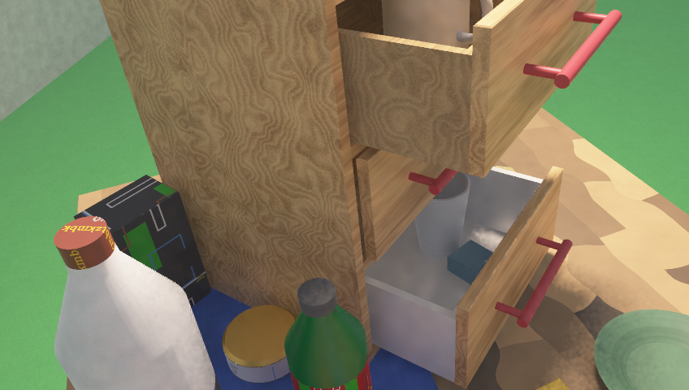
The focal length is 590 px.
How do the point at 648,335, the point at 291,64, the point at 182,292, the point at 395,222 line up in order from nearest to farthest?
1. the point at 182,292
2. the point at 291,64
3. the point at 395,222
4. the point at 648,335

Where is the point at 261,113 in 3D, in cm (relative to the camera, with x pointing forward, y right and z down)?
(50.2, -7.1, -6.9)

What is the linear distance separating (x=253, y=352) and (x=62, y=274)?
68.42 inches

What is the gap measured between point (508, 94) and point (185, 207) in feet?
1.310

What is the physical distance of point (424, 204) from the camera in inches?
23.84

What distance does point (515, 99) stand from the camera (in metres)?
0.434

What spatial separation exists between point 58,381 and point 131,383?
157.6cm

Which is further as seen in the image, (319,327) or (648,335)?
(648,335)

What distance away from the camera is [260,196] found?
0.571 meters

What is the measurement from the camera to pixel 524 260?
63.3 cm

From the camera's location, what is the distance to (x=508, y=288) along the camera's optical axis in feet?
1.996

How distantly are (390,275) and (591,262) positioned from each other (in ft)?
0.808

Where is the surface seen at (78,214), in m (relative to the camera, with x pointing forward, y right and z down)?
(0.632, -0.284, 0.021)

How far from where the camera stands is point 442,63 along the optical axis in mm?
395

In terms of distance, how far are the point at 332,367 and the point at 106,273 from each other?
7.73 inches

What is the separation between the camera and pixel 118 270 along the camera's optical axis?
359 mm

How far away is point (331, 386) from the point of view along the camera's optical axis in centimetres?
47.6

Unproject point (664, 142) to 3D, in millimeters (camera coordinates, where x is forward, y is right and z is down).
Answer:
(2379, 1284, -210)

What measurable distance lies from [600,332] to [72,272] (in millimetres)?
509

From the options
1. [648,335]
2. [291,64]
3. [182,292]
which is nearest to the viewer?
[182,292]

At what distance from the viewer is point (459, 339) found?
542mm

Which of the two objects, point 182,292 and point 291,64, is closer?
point 182,292
